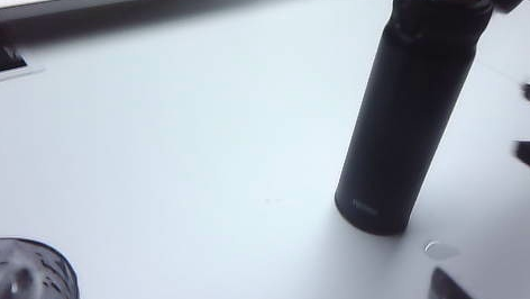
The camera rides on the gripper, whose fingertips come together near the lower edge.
Please estimate the fingertips' distance from the thermos at (408, 117). (in m)
=> 0.288 metres
